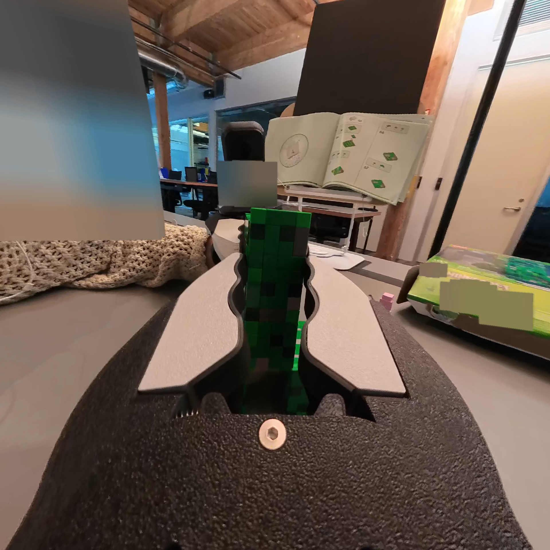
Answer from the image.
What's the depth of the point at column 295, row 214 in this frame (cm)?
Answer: 12.1 cm
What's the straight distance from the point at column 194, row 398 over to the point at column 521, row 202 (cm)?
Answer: 405.7 cm
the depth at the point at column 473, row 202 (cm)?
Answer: 297.6 cm
